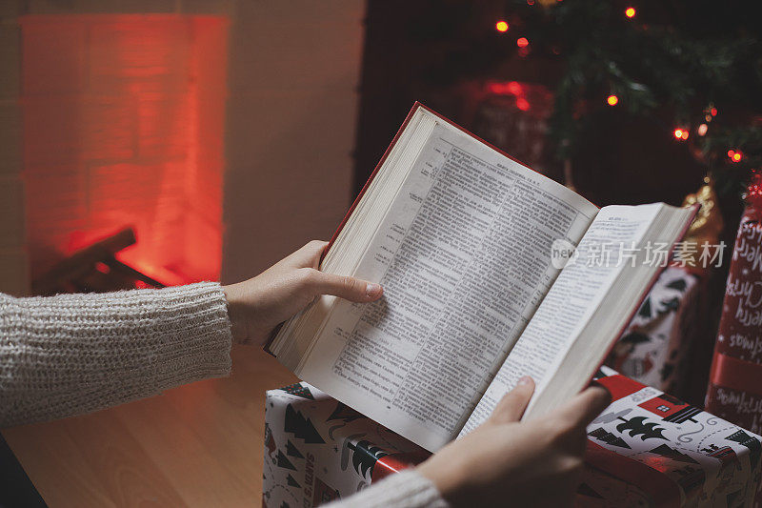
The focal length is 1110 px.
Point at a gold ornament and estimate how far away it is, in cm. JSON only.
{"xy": [703, 221], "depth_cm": 106.9}
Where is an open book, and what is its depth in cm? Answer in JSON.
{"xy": [473, 286], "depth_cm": 67.5}
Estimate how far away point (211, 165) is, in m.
1.256
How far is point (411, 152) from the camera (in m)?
0.698
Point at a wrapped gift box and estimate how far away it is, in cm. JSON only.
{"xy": [662, 332], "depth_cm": 100.7}
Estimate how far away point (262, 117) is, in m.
1.230
